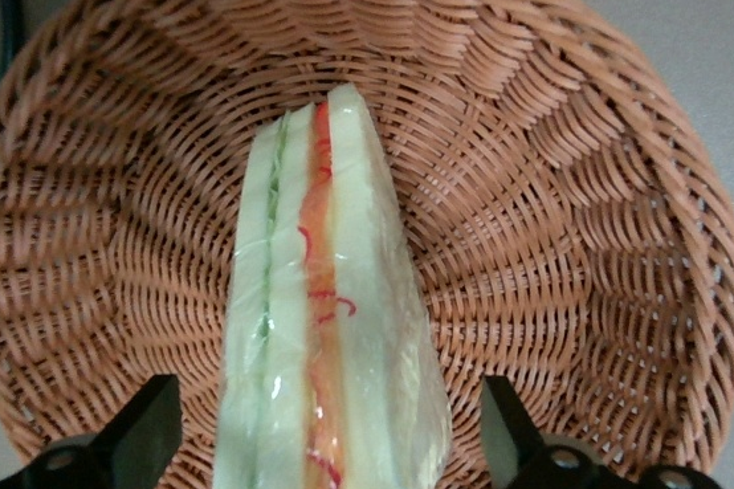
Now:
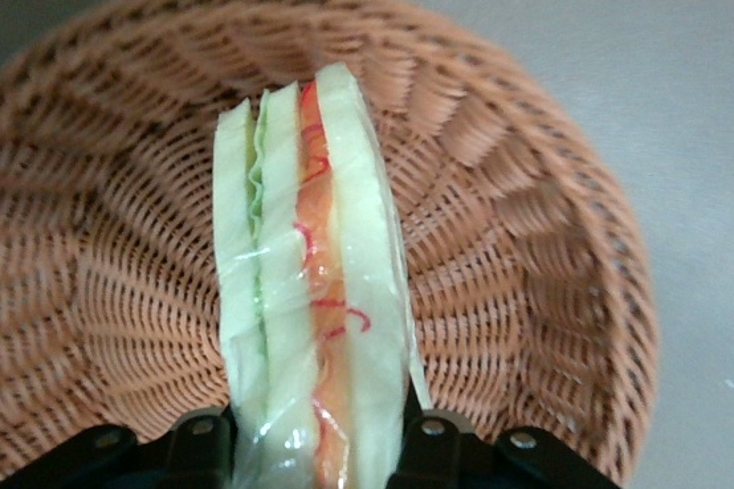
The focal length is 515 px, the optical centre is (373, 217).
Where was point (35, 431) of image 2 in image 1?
[54, 370]
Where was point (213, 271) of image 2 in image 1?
hidden
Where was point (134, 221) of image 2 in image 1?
[188, 170]
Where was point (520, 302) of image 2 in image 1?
[581, 319]
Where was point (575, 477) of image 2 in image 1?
on the gripper
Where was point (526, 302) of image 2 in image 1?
[588, 320]
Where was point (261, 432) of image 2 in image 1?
moved
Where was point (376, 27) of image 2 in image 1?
out of view
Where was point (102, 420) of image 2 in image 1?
[120, 371]
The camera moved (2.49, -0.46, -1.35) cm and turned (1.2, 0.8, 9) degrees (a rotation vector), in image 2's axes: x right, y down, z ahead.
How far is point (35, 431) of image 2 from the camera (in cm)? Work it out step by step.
In image 1: (54, 370)
Lens distortion: small
Corrected for the turn = (54, 370) rotated by (-1.2, -0.8, -9) degrees = (71, 433)
Disparity in x = 71 − 35 = 36 px
Pixels from centre = 71 − 373 = -302 px
Depth = (focal length × move right − pixels from centre × move ahead) / disparity = (515 × 2.49 − (-302) × (-1.35)) / 36 = (1282.35 − 407.7) / 36 = 874.65 / 36 = 24.3 cm
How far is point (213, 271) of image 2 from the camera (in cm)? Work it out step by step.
In image 1: hidden, so can't triangulate
Depth ≈ 22.6 cm
